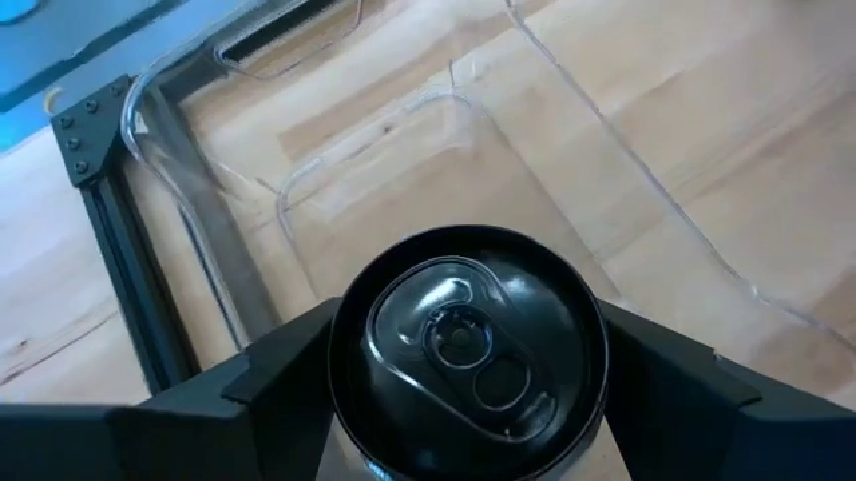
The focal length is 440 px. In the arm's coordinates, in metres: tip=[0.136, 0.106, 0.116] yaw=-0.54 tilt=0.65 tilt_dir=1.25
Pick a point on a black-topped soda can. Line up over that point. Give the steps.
Black-topped soda can: at (467, 333)
Where the gripper would land: (471, 319)
Error right in the image ≈ 0.001 m
Error up in the image ≈ -0.005 m
Image right, in the arm's axes = (cos(yaw), sin(yaw)) = (cos(-0.54), sin(-0.54)) = (0.858, -0.514)
Image up, in the arm's axes = (-sin(yaw), cos(yaw)) = (0.514, 0.858)
Move = error right × image right + error up × image up = 0.001 × (0.858, -0.514) + (-0.005) × (0.514, 0.858) = (-0.002, -0.005) m
New position = tip + move = (0.136, 0.106) + (-0.002, -0.005) = (0.134, 0.101) m
Distance to move = √((-0.002)² + (-0.005)²) = 0.005 m
Already lined up (within 0.02 m)? 0.005 < 0.02, so yes
